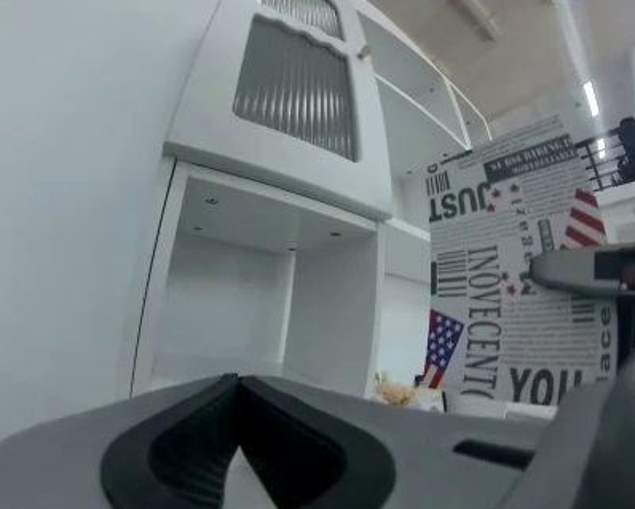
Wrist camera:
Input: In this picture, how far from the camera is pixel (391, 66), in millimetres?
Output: The camera is 705 millimetres from pixel (391, 66).
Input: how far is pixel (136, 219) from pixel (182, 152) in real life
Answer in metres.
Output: 0.271 metres or so.
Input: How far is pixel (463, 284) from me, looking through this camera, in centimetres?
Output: That's 23.5 centimetres.
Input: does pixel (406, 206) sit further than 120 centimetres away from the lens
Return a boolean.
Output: False
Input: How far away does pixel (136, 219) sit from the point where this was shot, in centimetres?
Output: Close to 36.9 centimetres.
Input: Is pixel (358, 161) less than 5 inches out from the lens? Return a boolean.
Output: False
